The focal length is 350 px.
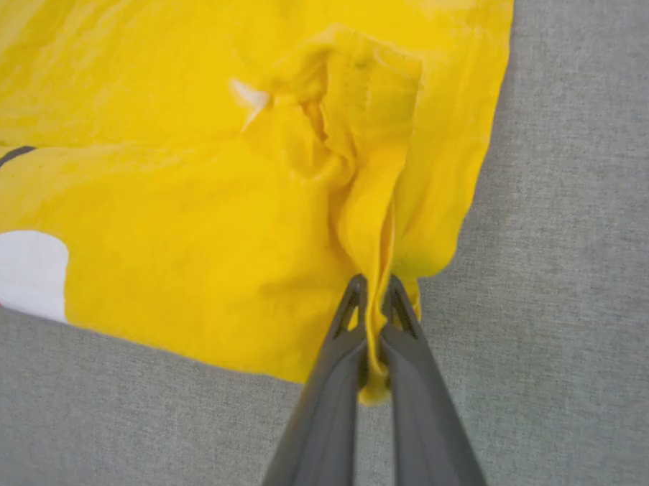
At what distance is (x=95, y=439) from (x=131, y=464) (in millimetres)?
23

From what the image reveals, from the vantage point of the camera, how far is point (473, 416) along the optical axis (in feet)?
0.422

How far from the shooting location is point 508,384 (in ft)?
0.413

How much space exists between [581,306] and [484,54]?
111 millimetres

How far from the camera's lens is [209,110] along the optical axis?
0.614 ft

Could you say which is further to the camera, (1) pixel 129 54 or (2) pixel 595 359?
(1) pixel 129 54

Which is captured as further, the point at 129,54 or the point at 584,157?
the point at 129,54

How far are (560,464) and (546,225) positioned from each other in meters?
0.089

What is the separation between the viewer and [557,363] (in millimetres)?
121

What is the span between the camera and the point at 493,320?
0.130m

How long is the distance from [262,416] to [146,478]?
0.068 meters

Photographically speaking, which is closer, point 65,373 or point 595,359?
point 595,359

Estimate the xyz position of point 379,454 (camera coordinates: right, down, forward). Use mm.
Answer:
(21, 83, 137)

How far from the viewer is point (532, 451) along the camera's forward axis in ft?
0.397

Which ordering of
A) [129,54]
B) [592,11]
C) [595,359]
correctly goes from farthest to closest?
1. [129,54]
2. [592,11]
3. [595,359]

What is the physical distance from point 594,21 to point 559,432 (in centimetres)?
17.8

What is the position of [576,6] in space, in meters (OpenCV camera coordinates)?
(0.116, -0.111, 0.146)

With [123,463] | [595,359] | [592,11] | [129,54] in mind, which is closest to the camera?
[595,359]

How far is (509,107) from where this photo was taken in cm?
14.2

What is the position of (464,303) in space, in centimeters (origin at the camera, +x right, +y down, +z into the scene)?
(5.5, 2.4, 13.4)

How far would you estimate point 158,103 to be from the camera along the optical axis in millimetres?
200

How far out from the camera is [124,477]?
178 millimetres

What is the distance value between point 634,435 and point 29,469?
0.281 m
